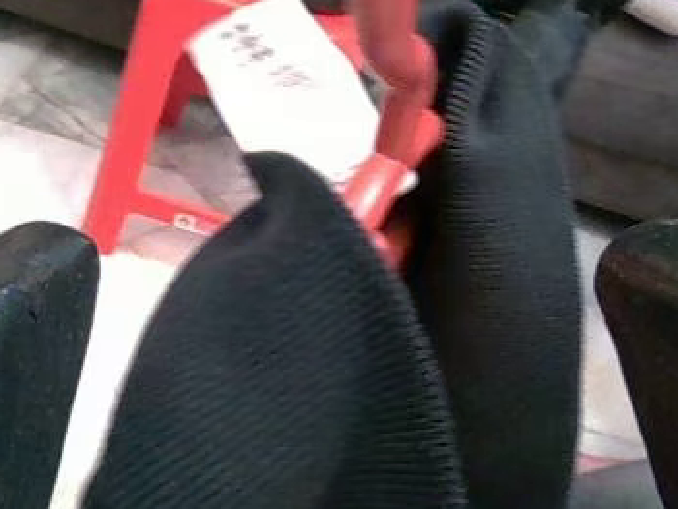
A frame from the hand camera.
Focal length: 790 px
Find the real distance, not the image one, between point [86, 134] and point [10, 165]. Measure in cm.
roughly 13.2 centimetres

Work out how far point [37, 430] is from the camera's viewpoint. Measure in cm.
I'd say 7.9 centimetres.

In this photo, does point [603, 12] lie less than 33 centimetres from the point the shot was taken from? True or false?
true

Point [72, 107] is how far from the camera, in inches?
47.3 inches, roughly.

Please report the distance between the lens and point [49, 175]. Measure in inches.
That's 43.1 inches.

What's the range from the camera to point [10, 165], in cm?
Roughly 108.2 centimetres from the viewpoint.

